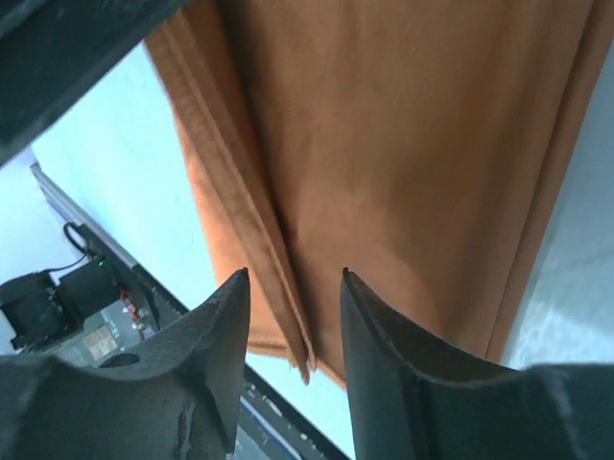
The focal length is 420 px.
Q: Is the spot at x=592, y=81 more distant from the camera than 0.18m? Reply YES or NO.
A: NO
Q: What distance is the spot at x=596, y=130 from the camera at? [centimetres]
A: about 9cm
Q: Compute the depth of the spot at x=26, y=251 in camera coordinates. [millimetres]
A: about 750mm
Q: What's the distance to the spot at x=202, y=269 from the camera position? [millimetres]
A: about 319mm
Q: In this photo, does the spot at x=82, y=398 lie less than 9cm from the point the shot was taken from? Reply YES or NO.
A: YES
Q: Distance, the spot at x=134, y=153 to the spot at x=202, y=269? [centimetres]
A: about 10cm
